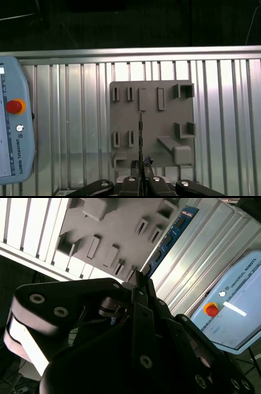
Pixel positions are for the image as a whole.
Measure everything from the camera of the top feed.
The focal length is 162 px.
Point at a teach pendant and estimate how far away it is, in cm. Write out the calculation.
Position in the image: (12, 135)
Edges: (17, 60), (17, 182)
Span in the image = 182 - 60 = 122 px
Physical span ≈ 28.1 cm
Depth = focal length · physical span / span in the image = 162 · 28.1 / 122 = 37.3 cm
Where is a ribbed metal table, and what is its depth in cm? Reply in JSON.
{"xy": [228, 122], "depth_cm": 41.5}
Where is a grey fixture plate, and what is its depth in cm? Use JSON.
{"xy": [168, 122], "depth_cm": 40.5}
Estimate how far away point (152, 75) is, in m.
0.418
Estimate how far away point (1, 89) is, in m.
0.370
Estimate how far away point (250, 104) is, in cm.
41.9
